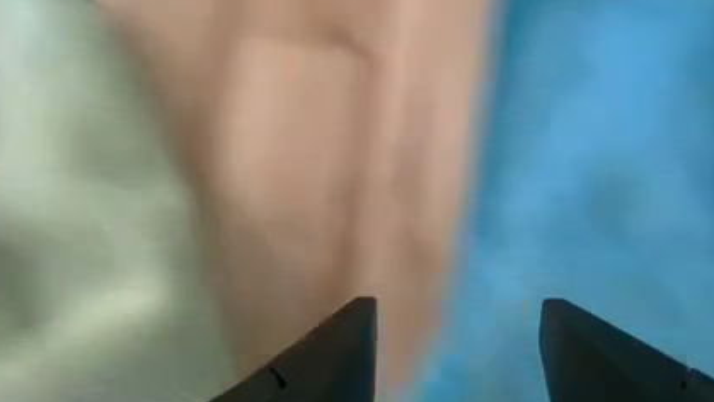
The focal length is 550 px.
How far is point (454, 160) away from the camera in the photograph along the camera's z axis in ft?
0.52

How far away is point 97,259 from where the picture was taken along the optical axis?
16.6cm

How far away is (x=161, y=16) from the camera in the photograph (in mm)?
180

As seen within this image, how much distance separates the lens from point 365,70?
166 mm

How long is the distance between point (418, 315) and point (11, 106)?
136 mm

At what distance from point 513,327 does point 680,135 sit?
7.3 cm

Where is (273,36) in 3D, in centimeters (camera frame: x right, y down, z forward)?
(-2.5, -4.9, 17.3)

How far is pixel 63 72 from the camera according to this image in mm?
178

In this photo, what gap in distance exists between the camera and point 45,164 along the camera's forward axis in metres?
0.17

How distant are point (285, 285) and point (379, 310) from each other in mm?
28

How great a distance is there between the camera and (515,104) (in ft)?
0.52

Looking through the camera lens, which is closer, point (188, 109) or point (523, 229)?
point (523, 229)

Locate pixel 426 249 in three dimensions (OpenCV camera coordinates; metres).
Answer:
(0.020, 0.014, 0.154)

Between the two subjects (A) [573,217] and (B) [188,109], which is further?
(B) [188,109]

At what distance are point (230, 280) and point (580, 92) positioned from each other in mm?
114

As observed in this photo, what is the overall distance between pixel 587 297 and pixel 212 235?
0.353 ft

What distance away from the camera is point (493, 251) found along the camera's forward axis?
15.1 centimetres

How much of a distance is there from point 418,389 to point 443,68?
9.2cm

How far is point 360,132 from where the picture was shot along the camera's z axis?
6.43 inches

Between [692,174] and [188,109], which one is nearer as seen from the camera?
[692,174]

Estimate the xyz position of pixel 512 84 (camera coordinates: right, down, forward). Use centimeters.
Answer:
(4.5, -3.4, 15.9)
